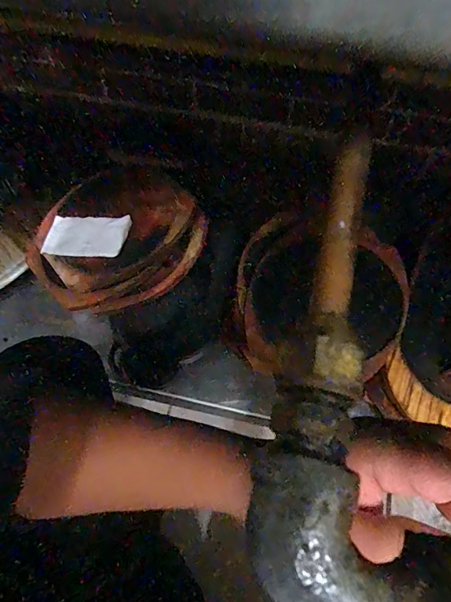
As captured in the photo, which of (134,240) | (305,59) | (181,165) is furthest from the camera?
(181,165)

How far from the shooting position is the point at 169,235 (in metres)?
0.60

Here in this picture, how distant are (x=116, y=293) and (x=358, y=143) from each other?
0.41 metres

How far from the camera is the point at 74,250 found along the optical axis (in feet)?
2.00

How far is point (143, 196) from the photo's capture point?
737 millimetres

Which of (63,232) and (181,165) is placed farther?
(181,165)

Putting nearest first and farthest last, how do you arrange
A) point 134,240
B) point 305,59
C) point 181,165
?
point 305,59
point 134,240
point 181,165

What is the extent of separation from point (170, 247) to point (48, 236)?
0.19 m

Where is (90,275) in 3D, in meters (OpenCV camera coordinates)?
(-0.192, -0.037, 0.582)

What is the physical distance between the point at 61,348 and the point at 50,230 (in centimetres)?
28.5

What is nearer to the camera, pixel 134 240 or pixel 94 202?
pixel 134 240

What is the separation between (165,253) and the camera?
1.941 ft

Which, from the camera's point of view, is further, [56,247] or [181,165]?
[181,165]

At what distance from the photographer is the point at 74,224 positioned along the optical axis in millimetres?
632

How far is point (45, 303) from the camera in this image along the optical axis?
2.206 ft

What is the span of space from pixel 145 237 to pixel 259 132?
0.23 m

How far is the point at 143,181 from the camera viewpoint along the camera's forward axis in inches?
28.18

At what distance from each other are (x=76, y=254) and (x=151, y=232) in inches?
4.62

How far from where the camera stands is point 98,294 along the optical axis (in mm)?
573

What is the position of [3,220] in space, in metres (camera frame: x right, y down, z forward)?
(-0.341, -0.123, 0.630)

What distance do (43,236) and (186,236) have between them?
24.0 cm

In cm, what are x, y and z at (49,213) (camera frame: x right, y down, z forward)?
(-28.4, -14.0, 66.2)

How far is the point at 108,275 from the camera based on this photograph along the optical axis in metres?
0.58
